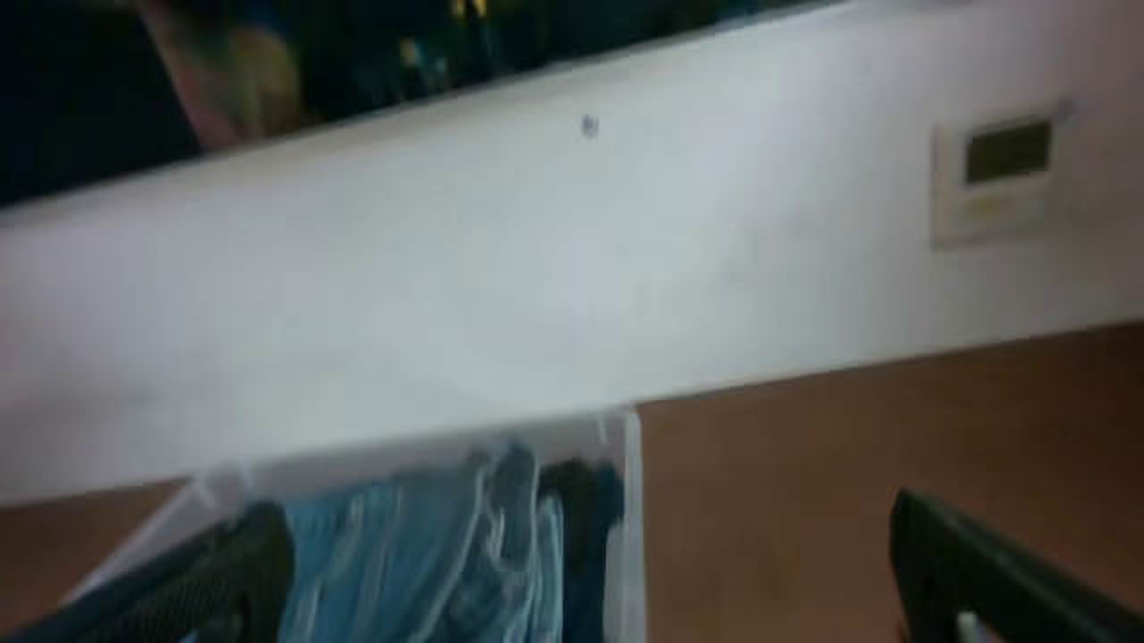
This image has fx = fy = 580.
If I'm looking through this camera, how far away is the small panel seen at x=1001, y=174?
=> 59.1 cm
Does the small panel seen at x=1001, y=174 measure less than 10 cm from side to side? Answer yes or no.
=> yes
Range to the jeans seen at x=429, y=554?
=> 35.7 cm
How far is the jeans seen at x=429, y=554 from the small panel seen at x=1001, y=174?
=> 65.2 cm
